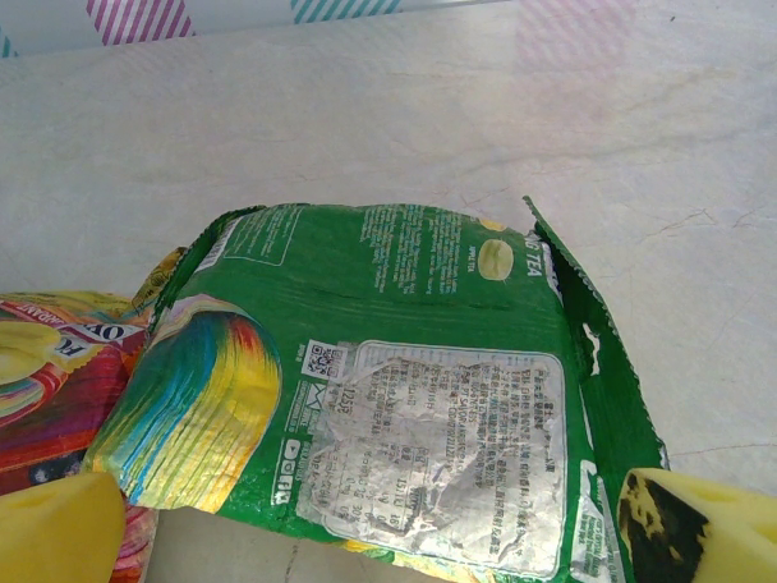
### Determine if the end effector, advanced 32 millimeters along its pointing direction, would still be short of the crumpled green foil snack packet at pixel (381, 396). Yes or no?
Yes.

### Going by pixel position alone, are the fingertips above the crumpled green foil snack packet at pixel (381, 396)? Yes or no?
No.

